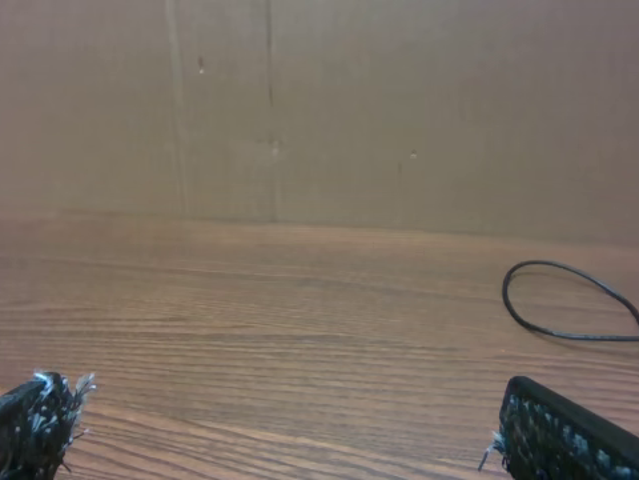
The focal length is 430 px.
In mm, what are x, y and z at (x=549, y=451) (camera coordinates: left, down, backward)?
(-41, 38, -80)

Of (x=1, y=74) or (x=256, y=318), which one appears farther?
(x=1, y=74)

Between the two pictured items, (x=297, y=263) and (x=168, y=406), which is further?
(x=297, y=263)

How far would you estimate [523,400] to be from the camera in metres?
0.088

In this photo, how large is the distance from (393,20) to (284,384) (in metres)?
0.433

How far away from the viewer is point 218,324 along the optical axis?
1.381ft

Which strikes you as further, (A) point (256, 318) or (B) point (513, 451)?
(A) point (256, 318)

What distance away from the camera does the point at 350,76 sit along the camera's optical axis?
0.554 metres

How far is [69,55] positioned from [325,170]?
0.407 meters

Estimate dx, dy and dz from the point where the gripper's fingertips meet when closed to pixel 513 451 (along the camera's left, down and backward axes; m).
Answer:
(-0.046, 0.010, 0.002)

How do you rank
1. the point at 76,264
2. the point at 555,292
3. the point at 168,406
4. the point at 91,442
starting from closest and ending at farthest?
the point at 91,442 → the point at 168,406 → the point at 555,292 → the point at 76,264

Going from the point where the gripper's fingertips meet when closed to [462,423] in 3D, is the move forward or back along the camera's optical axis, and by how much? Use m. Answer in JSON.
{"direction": "forward", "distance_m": 0.223}

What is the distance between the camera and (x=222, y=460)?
0.287 metres

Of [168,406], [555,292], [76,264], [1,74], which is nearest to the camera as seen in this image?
[168,406]

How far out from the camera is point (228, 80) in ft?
1.903

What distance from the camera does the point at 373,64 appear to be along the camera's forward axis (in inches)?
21.40

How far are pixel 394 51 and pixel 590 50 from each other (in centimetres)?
21.6

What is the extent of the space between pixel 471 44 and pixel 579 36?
11.4 cm

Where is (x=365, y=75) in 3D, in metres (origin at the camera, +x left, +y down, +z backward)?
(-0.057, -0.209, -0.550)

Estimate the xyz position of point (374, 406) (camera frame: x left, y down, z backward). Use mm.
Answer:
(-41, 126, -331)

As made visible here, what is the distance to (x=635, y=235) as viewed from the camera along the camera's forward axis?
57.8 cm

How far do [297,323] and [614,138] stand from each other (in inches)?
17.32

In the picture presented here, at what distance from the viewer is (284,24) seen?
541 mm

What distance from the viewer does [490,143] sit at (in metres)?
0.559

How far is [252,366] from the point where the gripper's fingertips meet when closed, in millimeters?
290

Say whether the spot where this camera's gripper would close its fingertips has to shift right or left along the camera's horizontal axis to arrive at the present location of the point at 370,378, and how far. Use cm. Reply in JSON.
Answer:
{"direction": "right", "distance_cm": 4.8}

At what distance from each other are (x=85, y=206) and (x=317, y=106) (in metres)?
0.424
